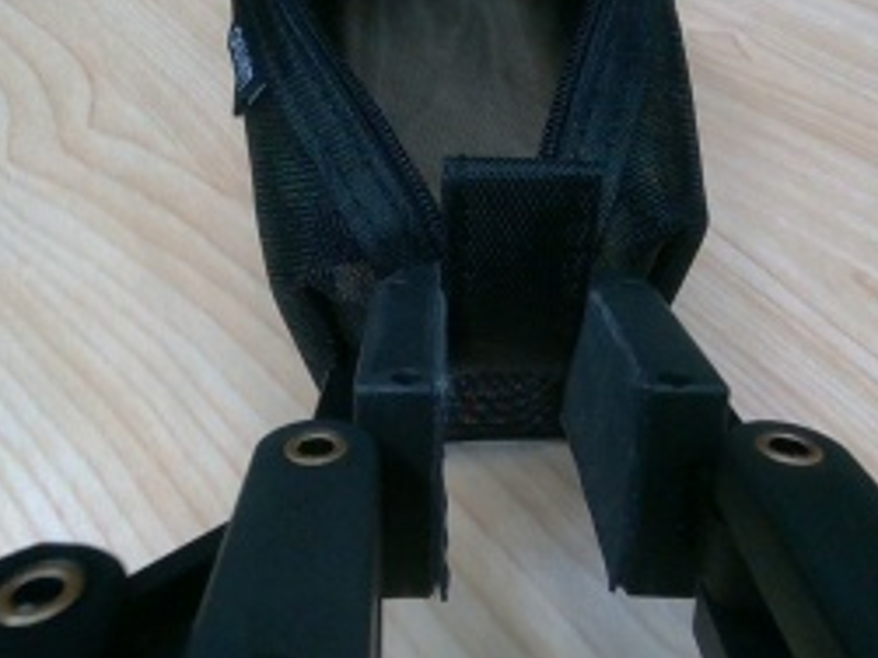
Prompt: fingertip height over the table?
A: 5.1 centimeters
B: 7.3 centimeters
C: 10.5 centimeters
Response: A

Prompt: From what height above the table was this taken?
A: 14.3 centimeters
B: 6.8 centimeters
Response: A

